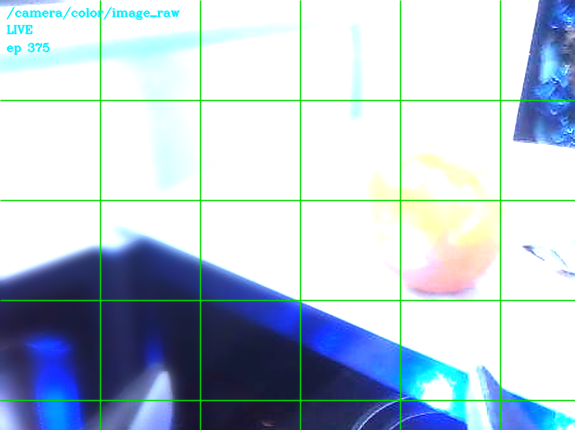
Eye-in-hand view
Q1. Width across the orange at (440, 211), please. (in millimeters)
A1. Maybe 73 mm.

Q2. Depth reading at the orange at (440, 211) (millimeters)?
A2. It's roughly 248 mm from the lens.

